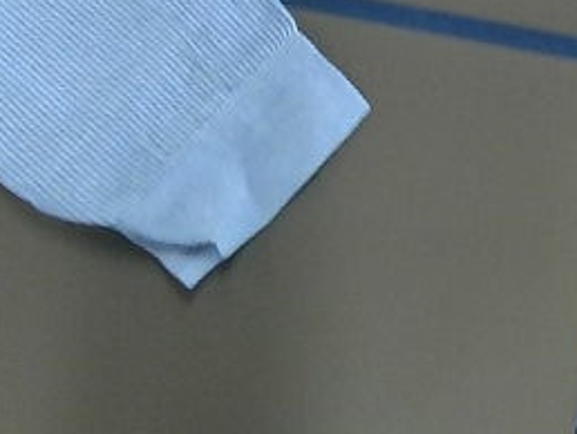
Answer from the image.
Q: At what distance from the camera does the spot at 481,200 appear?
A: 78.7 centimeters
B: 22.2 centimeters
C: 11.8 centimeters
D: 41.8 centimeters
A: D
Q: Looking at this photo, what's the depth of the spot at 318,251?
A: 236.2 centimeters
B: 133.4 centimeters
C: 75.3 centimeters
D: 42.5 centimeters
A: D
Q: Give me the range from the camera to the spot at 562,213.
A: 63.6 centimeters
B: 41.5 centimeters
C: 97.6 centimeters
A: B
